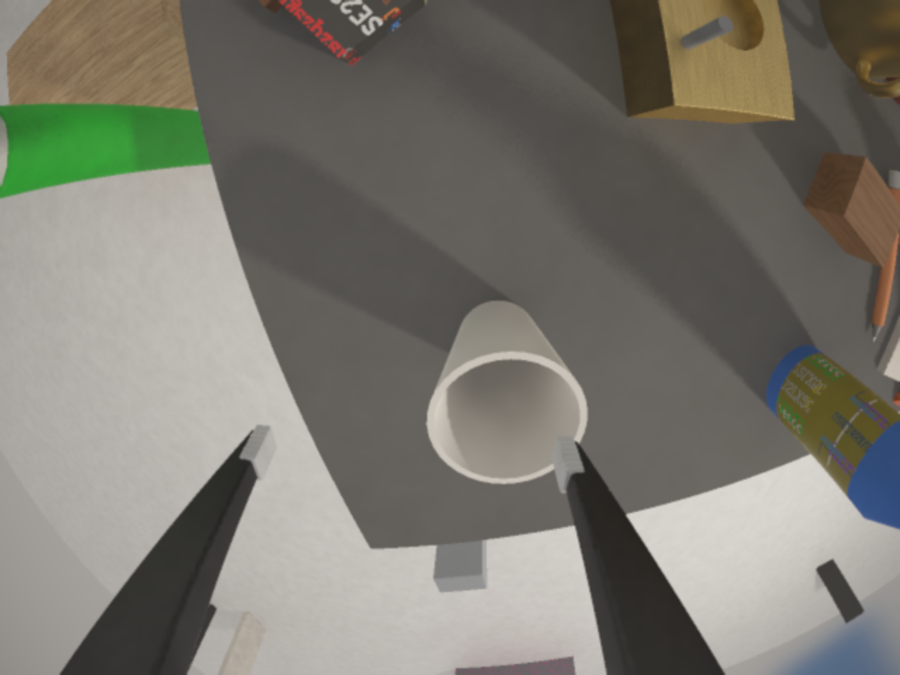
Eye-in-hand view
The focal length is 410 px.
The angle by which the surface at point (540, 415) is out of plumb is 7 deg.
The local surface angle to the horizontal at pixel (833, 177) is 90 deg.
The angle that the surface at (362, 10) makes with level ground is 13 deg.
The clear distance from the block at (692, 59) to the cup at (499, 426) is 11.9 cm.
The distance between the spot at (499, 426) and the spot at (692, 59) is 19.8 cm.
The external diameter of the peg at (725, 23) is 0.6 cm.
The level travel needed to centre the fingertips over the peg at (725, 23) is 18.6 cm.
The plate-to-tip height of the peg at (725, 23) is 3.2 cm.
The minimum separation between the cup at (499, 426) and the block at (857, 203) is 20.2 cm.
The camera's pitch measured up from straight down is 24 deg.
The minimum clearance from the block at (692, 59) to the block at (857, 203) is 7.9 cm.
